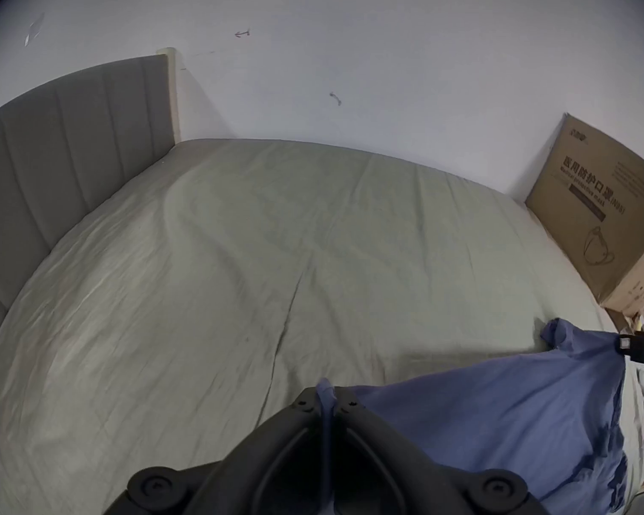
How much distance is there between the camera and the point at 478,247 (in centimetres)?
44.9

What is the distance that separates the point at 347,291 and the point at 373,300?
0.035 meters

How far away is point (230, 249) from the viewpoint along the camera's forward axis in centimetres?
34.4

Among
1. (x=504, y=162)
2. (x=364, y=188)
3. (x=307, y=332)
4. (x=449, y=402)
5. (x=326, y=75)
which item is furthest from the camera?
(x=504, y=162)

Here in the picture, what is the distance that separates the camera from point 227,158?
2.065ft

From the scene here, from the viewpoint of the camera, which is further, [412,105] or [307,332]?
[412,105]

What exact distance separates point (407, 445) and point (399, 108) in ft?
2.971

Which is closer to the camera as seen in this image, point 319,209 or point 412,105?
point 319,209

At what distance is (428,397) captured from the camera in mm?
197

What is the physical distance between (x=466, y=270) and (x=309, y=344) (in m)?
0.312

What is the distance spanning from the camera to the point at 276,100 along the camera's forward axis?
2.379 ft

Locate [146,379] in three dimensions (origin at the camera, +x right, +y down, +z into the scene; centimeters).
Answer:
(-18.8, 12.2, 18.9)

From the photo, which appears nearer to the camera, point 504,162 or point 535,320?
point 535,320

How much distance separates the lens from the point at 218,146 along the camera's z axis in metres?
0.710

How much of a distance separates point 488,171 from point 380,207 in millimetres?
690

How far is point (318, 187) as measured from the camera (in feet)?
1.719

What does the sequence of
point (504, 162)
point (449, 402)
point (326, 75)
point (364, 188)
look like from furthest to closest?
point (504, 162), point (326, 75), point (364, 188), point (449, 402)

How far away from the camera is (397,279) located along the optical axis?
1.119 ft

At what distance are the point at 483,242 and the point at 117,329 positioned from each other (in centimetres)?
67.7

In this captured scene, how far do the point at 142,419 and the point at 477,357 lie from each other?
39.8cm

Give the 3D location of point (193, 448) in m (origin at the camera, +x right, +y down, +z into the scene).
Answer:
(-0.119, 0.167, 0.151)

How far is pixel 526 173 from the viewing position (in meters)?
0.775

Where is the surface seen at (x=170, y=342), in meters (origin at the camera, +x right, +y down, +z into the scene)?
(-0.171, 0.090, 0.226)
